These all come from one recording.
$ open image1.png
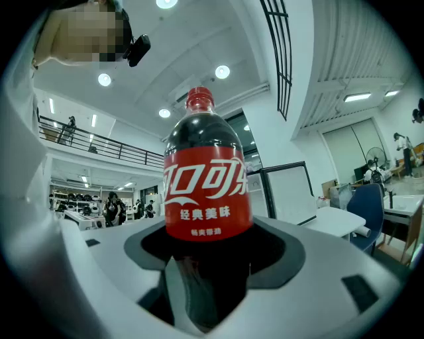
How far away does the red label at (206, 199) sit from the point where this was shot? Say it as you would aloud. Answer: six centimetres
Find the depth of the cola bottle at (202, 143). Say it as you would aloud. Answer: seven centimetres
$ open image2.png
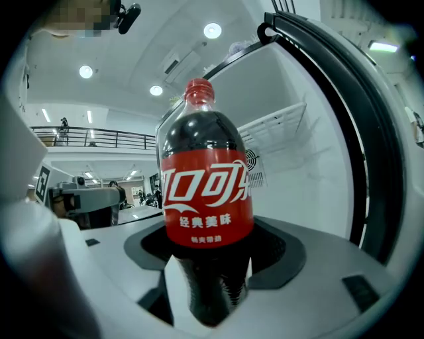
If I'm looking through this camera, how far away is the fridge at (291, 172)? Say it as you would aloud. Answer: twenty-five centimetres
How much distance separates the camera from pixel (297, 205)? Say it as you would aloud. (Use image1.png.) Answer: fifty-four centimetres
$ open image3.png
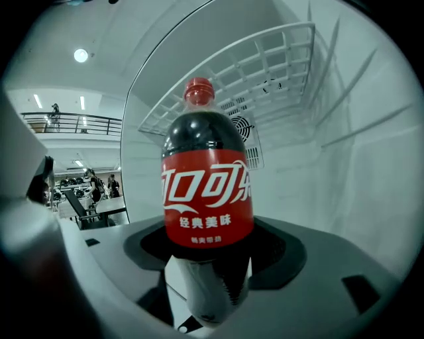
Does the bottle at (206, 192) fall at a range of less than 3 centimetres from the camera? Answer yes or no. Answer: no
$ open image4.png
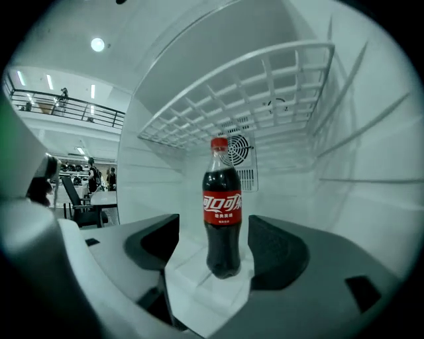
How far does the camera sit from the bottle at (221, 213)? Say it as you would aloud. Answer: thirteen centimetres
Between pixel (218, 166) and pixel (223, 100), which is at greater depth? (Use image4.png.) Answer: pixel (223, 100)
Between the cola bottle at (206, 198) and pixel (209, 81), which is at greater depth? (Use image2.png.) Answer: pixel (209, 81)
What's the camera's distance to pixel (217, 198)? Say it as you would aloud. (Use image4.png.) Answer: thirteen centimetres
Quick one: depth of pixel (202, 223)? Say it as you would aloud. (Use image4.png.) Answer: twenty-nine centimetres
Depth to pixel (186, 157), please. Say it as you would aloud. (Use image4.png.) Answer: thirty-four centimetres
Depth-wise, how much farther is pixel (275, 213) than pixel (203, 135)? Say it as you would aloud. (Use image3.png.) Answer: fourteen centimetres
